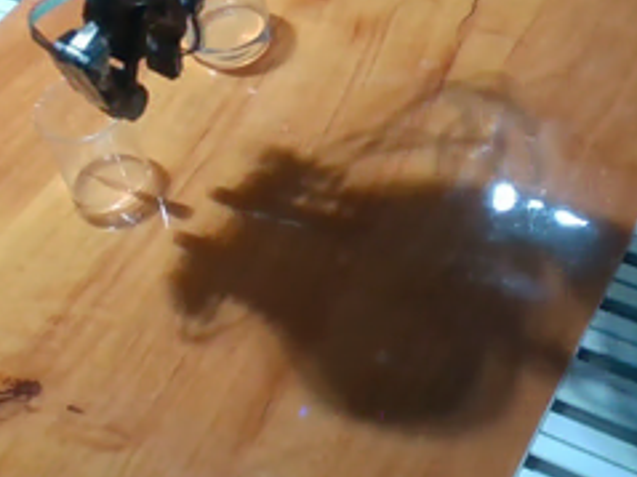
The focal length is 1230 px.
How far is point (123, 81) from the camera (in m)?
0.798
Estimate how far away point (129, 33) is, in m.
0.773
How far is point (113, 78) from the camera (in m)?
0.798
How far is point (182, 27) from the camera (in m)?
0.837
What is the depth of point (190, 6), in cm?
83.8
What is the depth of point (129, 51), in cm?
78.1
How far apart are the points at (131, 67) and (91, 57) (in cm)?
5.4
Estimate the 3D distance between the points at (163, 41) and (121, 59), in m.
0.062
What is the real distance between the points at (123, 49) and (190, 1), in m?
0.065
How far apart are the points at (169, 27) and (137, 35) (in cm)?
5.8
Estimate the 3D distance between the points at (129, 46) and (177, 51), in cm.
7.4
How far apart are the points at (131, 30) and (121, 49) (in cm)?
2.6
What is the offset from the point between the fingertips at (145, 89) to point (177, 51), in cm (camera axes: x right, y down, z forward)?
2.4, -2.6, -0.8
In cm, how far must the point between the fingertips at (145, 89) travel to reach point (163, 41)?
3.9
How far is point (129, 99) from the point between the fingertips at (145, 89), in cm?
4.0
